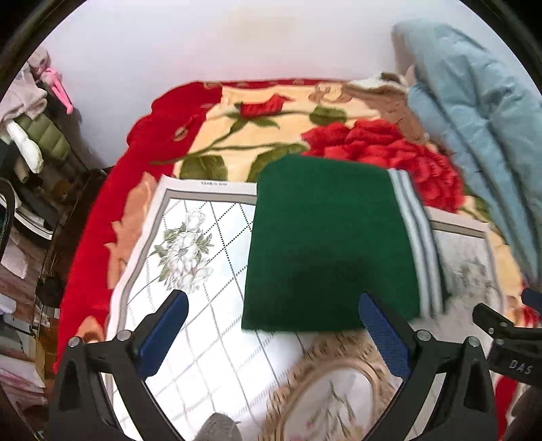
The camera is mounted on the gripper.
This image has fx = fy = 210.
The white floral mat at column 190, row 244 vs the folded green garment at column 325, row 251: how much deeper into the scene is the first? 10.3 cm
which one closer to camera, the rose-patterned blanket at column 278, row 122 or the spot at column 353, row 255? the spot at column 353, row 255
The spot at column 259, row 313 is how far from the camera? 25.3 cm
What's the range from the camera to the spot at column 390, row 236? 26.3 cm
the depth at the spot at column 424, row 105? 41.0 cm
What's the distance to the spot at column 106, row 222 from the camera position? 40.2 cm
i need the depth for the spot at column 277, row 325 24.6 cm
